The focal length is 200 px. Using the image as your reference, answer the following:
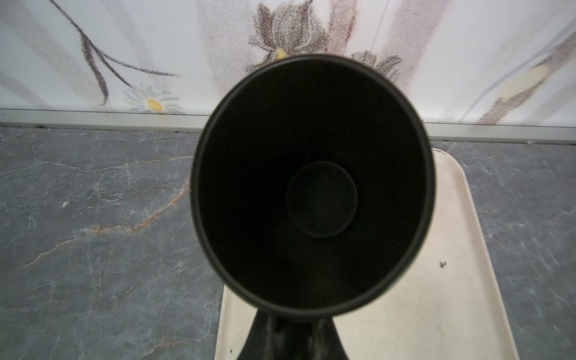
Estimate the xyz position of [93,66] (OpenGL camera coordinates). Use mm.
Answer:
(-240, 124, -239)

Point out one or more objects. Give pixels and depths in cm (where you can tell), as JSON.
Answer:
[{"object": "mug", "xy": [311, 187]}, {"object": "grey veined bench", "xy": [93, 233], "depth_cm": 22.0}, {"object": "cream tray", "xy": [436, 296], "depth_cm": 20.5}, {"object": "metal strip", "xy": [93, 117], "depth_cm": 28.3}, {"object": "flowered wall", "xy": [156, 37], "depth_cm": 21.0}]

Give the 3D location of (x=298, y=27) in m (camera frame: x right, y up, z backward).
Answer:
(0.003, 0.141, -0.201)

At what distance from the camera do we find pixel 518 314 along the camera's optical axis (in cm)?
20.4

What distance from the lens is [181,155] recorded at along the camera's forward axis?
0.841ft

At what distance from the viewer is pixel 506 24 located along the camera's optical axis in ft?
0.65

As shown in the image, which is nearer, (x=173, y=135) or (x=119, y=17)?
(x=119, y=17)

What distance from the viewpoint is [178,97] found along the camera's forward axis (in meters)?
0.28

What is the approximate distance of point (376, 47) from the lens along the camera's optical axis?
0.22 metres

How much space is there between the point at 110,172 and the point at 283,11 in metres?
0.26

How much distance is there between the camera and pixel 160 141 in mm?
263

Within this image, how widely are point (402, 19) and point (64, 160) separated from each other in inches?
16.27

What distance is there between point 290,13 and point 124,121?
0.26m

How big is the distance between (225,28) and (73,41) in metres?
0.17

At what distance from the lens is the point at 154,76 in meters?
0.25

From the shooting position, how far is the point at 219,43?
0.21 m

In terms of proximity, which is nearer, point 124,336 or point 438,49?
point 124,336

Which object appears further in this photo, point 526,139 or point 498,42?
point 526,139
